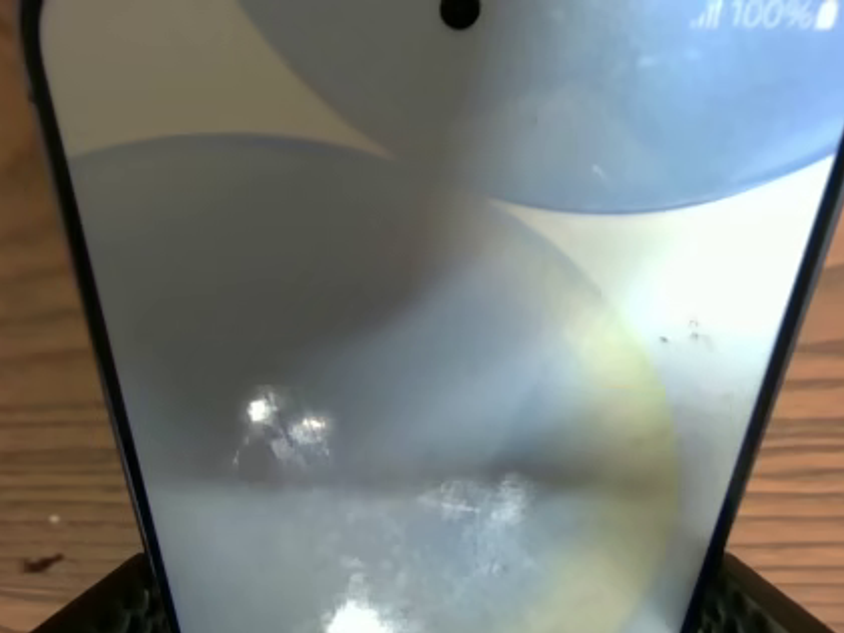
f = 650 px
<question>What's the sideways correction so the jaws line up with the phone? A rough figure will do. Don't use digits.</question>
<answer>Right: five millimetres.</answer>
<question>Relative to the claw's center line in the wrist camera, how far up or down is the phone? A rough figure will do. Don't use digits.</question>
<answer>Up: fifty-seven millimetres.</answer>
